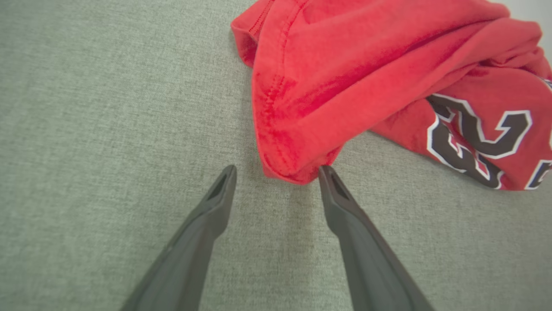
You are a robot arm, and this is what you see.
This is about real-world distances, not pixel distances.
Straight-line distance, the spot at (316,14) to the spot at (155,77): 110 mm.
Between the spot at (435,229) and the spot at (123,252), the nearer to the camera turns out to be the spot at (123,252).
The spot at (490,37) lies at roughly 103 mm from the camera.
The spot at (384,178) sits 130 mm from the camera.
